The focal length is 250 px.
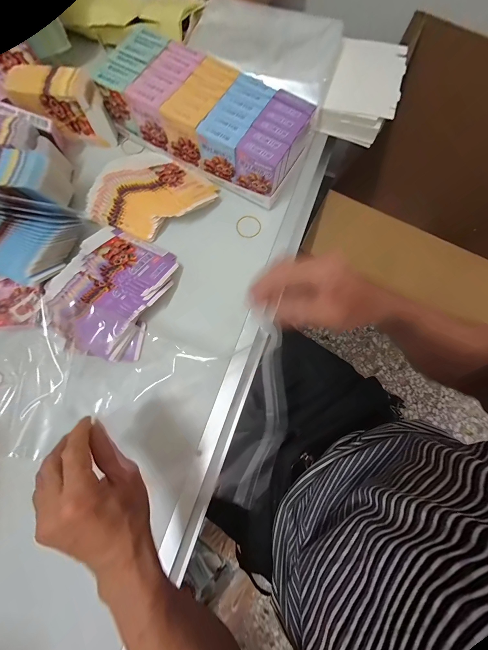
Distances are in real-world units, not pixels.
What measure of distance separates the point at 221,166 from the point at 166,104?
0.359 ft

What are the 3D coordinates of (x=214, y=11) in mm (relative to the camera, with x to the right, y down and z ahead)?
(-53, -564, 446)

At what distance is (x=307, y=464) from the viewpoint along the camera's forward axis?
361 mm

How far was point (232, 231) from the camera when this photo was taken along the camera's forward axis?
438 millimetres

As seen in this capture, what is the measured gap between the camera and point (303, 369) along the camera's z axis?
459 mm

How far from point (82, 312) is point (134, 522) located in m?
0.28

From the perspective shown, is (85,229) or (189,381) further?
(85,229)

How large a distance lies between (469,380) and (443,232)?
57.4cm

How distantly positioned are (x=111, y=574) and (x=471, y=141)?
2.872 feet

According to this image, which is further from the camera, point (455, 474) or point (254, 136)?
point (254, 136)

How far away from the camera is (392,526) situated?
0.22 m

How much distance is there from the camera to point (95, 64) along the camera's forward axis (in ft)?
1.29

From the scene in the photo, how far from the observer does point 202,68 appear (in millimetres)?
391

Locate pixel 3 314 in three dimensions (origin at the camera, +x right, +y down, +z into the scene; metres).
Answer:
(-0.367, -0.016, 0.379)

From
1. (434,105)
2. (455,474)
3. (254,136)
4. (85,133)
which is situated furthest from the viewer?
(434,105)

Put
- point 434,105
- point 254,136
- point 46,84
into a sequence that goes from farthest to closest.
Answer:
1. point 434,105
2. point 46,84
3. point 254,136

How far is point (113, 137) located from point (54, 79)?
3.89 inches

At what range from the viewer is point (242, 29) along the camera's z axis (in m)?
0.44

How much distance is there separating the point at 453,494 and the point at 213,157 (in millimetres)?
504

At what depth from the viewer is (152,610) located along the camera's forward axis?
22.0 centimetres

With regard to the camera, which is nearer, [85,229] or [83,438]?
[83,438]

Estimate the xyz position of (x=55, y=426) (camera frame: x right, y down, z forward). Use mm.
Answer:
(-272, 146, 357)

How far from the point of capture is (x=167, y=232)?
43.6cm
